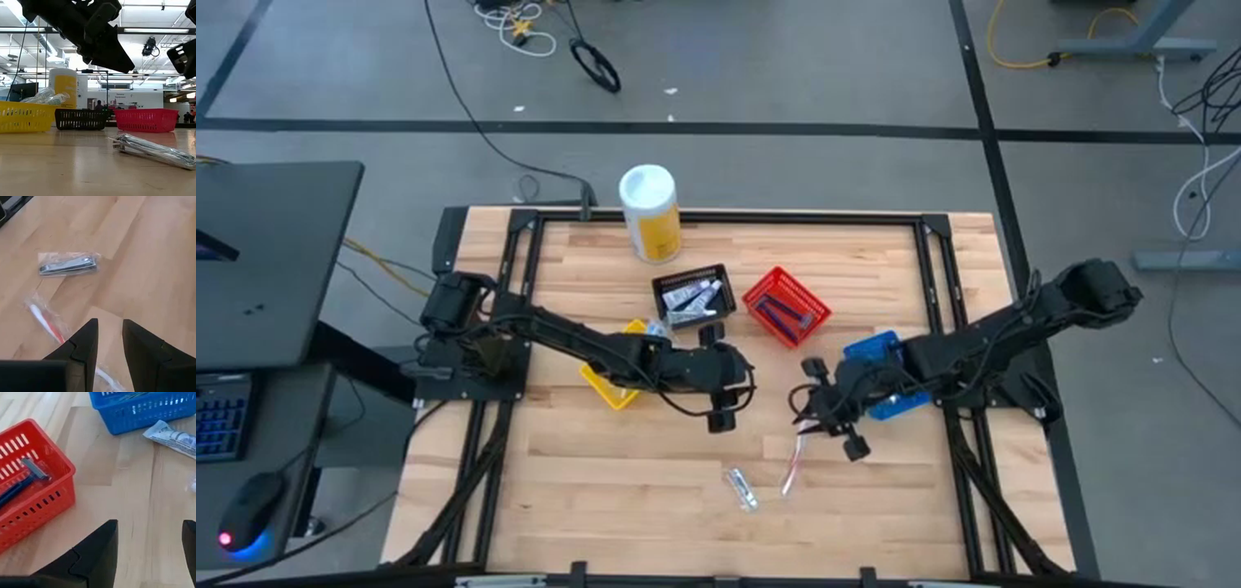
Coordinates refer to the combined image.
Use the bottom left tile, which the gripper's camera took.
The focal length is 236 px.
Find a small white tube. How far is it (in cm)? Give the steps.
Location: (182, 441)
Edges: (179, 452), (188, 433)
Size in pixels = sqrt((188 - 179)^2 + (452 - 433)^2) = 21 px
Actual size: about 2.5 cm
Depth = focal length * actual size / size in pixels = 236 * 2.5 / 21 = 28.1 cm
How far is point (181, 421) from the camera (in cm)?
32.7
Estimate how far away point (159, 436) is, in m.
0.30
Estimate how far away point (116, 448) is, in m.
0.31
